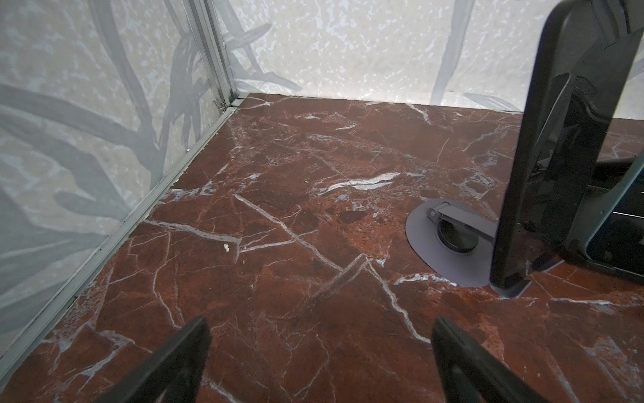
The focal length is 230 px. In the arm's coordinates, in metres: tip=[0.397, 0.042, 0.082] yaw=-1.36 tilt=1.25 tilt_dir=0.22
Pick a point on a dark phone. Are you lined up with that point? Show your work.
Dark phone: at (543, 175)
Spot straight below the gripper: (322, 369)
Error right in the image ≈ 0.119 m
Error up in the image ≈ 0.061 m
Image right, in the arm's axes = (cos(yaw), sin(yaw)) = (cos(-1.36), sin(-1.36)) = (0.209, -0.978)
Image up, in the arm's axes = (-sin(yaw), cos(yaw)) = (0.978, 0.209)
Move = error right * image right + error up * image up = 0.119 * (0.209, -0.978) + 0.061 * (0.978, 0.209) = (0.085, -0.104) m
Target = tip + move = (0.397, 0.042) + (0.085, -0.104) = (0.482, -0.062) m
Length of the move = sqrt(0.085^2 + (-0.104)^2) = 0.134 m
Lined up (within 0.02 m)? 0.134 >= 0.02, so no
